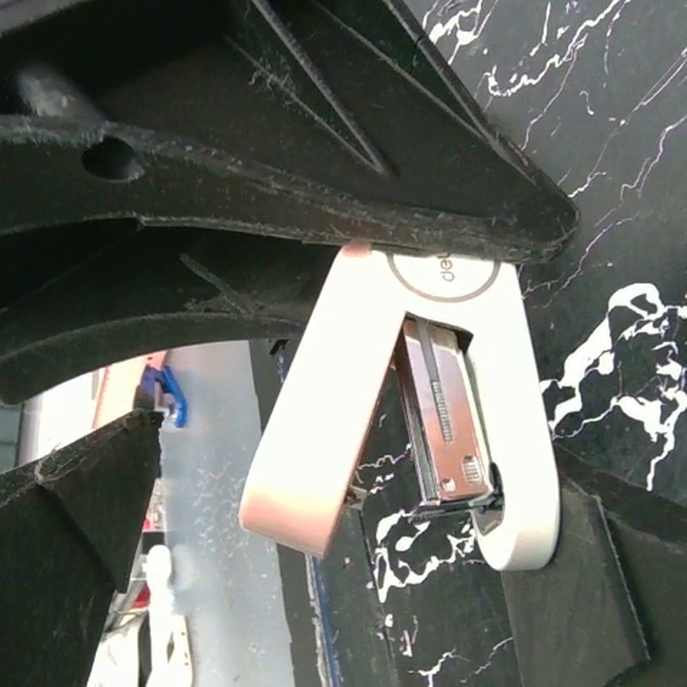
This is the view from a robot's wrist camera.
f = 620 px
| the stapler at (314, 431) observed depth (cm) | 10 |
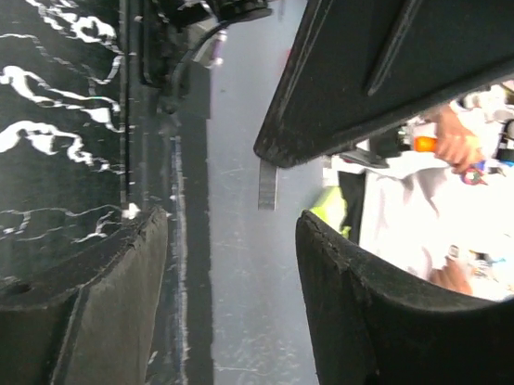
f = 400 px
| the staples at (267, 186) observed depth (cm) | 13 |
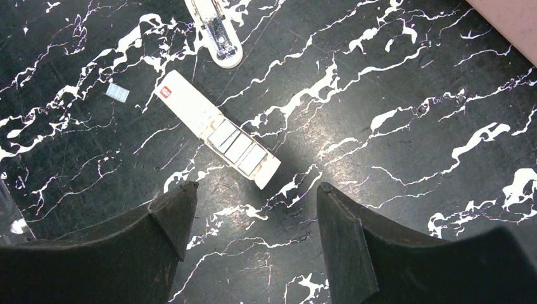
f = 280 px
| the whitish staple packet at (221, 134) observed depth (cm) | 23 |
